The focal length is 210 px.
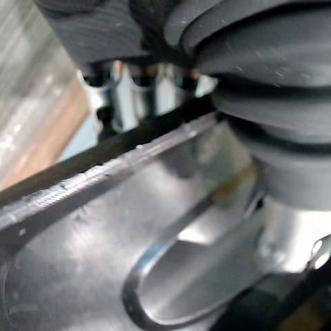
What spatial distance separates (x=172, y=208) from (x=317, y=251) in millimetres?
60

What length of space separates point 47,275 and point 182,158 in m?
0.072

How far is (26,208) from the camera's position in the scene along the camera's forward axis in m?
0.058

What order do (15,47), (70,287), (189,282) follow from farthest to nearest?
1. (15,47)
2. (189,282)
3. (70,287)

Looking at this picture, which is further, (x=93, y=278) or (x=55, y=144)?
(x=55, y=144)

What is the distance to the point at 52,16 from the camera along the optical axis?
0.065m

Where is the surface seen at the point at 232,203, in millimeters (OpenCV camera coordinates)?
(38, 22, 120)

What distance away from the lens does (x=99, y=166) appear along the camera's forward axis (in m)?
0.063

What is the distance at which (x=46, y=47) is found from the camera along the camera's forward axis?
53.3 centimetres

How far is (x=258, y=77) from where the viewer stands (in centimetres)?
4.8

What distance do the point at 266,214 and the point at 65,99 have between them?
1.958ft

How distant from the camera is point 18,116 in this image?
57.0 centimetres

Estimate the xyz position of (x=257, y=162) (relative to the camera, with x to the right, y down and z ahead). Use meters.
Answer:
(0.031, -0.001, 0.071)

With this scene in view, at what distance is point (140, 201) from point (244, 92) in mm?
56

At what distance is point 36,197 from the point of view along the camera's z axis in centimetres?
5.8

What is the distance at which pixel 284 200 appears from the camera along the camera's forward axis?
6.9 cm

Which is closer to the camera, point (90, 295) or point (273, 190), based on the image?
point (273, 190)

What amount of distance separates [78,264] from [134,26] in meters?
0.090

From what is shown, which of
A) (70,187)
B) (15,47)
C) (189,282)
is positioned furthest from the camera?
(15,47)

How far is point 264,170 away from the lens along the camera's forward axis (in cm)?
6.7

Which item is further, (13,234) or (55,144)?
(55,144)

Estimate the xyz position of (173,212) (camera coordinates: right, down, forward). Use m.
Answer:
(0.004, 0.023, 0.102)
